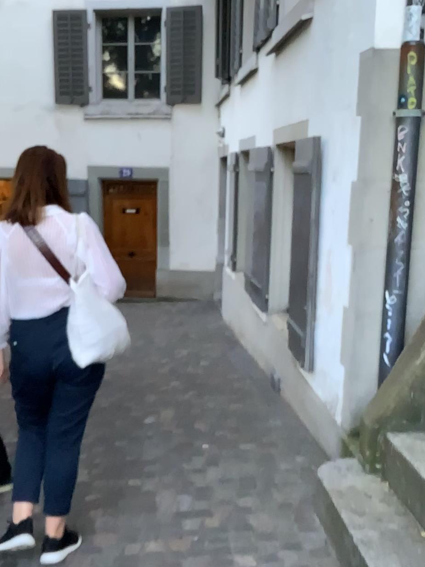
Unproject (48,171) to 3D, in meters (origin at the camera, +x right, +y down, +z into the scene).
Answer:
(-0.61, -0.42, 2.77)

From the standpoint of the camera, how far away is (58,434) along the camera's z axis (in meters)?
2.98

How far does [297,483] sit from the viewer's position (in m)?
3.81

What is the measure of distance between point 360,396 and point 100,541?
1554 millimetres

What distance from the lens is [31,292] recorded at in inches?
111

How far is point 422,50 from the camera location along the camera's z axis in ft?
11.6

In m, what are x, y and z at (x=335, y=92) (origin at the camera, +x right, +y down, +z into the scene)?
(0.66, -1.03, 4.11)

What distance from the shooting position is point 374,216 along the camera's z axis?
3.90 metres

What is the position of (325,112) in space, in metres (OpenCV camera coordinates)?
(0.64, -0.97, 4.34)

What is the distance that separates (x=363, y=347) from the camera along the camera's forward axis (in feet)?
12.8

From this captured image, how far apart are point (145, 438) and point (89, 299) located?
213 cm

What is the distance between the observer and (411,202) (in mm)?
3608

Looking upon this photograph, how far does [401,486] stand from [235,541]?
736mm

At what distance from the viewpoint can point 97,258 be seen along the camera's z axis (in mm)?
2822

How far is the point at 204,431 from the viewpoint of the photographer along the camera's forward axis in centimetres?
477
